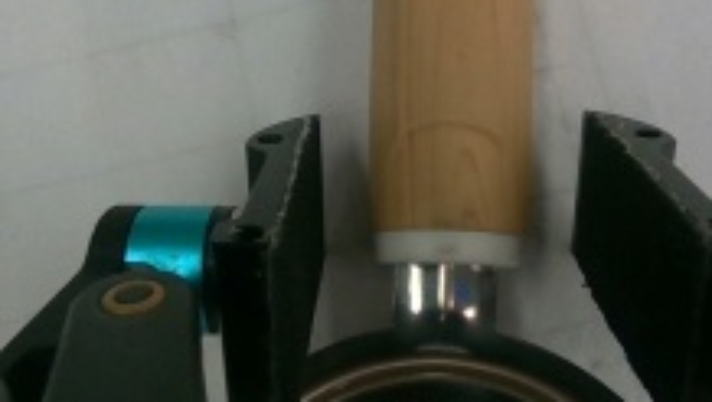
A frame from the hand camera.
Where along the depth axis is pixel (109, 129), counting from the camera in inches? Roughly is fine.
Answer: approx. 5 inches
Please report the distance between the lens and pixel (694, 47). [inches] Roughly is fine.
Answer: approx. 4 inches
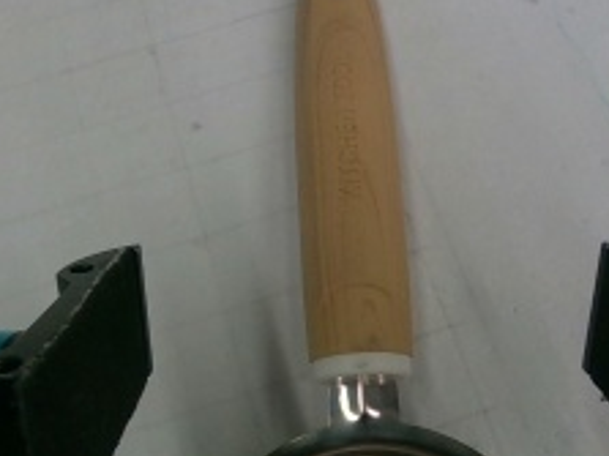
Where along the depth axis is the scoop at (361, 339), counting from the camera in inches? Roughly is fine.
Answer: approx. 5 inches
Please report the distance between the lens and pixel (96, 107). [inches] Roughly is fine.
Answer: approx. 6 inches
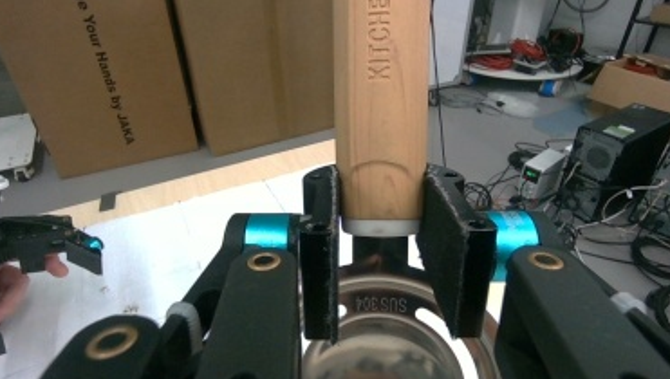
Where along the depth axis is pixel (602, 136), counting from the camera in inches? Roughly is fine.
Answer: approx. 53 inches
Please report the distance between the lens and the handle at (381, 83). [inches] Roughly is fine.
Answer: approx. 4 inches
